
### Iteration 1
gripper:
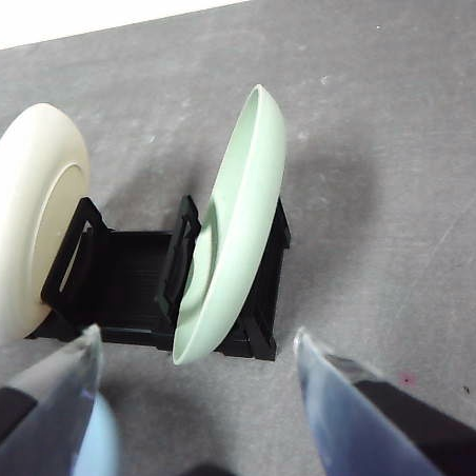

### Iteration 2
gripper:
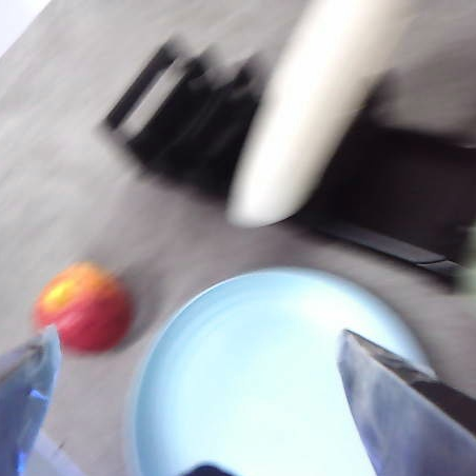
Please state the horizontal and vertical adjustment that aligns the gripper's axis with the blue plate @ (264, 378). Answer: Right: 4.7 centimetres; down: 13.7 centimetres
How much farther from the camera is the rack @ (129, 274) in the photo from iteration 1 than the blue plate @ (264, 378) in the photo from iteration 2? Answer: 11.4 centimetres
